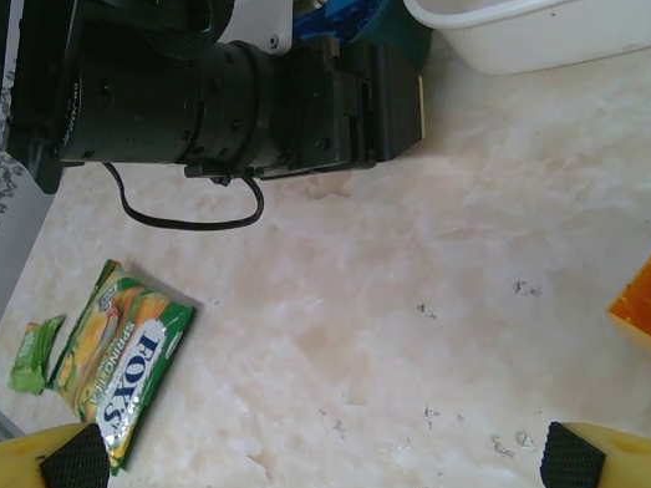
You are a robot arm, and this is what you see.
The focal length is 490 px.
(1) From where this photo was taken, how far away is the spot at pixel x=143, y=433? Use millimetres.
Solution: 374
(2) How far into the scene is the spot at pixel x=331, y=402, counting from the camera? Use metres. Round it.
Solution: 0.28
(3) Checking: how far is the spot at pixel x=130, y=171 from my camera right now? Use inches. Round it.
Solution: 22
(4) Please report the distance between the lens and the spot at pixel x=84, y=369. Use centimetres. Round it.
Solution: 41
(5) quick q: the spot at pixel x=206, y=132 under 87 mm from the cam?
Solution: No.
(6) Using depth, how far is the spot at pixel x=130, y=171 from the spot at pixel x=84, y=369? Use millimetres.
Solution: 249
